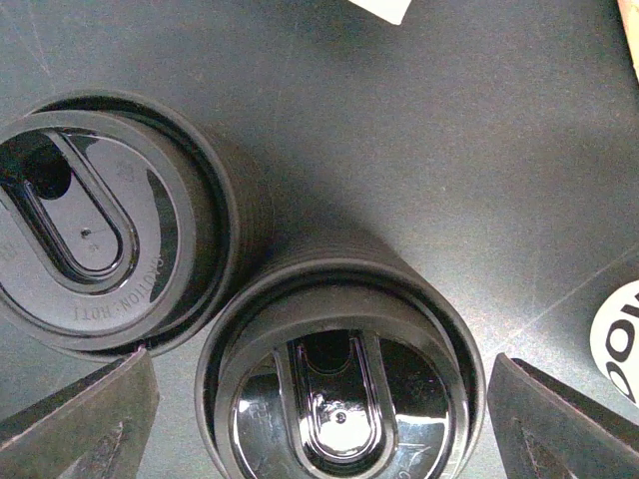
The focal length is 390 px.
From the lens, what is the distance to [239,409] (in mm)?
101

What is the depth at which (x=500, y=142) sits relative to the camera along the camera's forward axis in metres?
0.19

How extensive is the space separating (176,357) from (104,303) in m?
0.10

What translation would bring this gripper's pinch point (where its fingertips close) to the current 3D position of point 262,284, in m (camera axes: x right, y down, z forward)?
(-0.017, -0.021, 0.013)

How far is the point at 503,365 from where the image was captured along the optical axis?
0.09 metres

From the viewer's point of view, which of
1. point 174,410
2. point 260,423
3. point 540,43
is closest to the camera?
point 260,423

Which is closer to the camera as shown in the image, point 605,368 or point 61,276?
point 61,276

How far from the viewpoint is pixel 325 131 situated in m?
0.19

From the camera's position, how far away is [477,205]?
0.641 feet

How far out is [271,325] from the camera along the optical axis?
0.10m

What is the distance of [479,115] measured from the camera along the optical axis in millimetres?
190

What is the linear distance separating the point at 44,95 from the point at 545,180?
252 mm

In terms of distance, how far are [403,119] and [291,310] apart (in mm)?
128

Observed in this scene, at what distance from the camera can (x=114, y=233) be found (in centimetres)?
11.4

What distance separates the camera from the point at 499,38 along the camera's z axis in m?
0.18

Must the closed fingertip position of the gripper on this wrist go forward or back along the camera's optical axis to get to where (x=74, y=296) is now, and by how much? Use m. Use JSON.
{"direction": "forward", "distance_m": 0.019}

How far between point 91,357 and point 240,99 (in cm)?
13.0

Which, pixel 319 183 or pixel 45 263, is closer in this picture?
pixel 45 263

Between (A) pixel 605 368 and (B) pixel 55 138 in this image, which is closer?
(B) pixel 55 138

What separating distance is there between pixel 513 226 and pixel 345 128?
0.10m

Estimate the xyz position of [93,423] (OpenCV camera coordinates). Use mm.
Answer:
(-41, 33, 70)

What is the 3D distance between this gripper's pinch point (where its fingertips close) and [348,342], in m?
0.01

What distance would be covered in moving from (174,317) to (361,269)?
0.198 ft

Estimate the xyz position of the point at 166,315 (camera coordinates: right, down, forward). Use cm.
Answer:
(-4.5, 2.2, 11.5)

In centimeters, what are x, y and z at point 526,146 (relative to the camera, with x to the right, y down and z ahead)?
(10.1, -4.7, 19.1)

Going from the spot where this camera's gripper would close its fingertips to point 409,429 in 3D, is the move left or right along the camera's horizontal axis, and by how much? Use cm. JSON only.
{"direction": "right", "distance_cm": 2.3}

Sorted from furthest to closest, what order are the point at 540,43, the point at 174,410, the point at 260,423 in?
the point at 174,410 > the point at 540,43 > the point at 260,423
